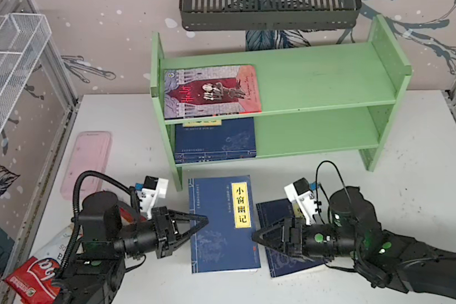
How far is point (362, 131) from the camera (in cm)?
97.5
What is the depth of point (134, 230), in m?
0.71
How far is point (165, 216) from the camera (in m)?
0.72
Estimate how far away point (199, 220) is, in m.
0.76
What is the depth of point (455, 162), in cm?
108.7
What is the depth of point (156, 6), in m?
1.04
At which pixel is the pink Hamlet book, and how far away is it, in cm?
(191, 91), 84.2 cm
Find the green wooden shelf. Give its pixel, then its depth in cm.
(328, 97), 86.1 cm
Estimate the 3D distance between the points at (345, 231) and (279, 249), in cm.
12.1
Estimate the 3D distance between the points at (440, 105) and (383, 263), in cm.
76.1
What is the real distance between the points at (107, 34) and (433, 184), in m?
0.94
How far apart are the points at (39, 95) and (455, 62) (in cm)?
119.3
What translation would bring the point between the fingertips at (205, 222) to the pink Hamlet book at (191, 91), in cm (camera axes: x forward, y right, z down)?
7.0, -3.7, -25.6
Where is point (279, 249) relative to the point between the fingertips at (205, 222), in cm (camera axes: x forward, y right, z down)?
-6.6, 13.3, 3.2
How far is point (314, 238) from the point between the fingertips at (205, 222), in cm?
20.6
